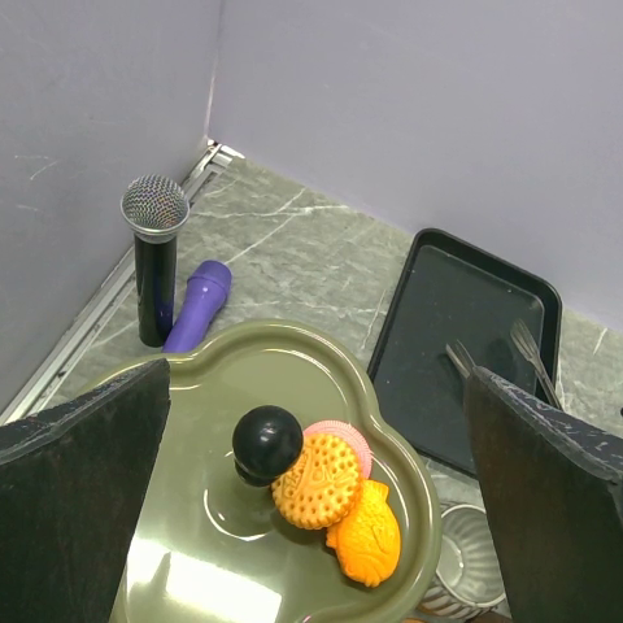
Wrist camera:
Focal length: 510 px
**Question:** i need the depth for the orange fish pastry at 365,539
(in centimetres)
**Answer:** I'd estimate 24.9 cm.

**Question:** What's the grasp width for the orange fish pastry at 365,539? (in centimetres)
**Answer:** Roughly 3.1 cm.

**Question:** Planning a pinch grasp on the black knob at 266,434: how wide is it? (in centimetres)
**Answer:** About 3.2 cm across.

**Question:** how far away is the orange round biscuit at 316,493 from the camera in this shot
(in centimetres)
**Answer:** 24.8 cm from the camera.

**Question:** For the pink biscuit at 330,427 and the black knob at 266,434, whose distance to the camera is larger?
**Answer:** The pink biscuit lies farther out.

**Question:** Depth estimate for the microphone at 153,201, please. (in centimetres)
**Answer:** Approximately 39.5 cm.

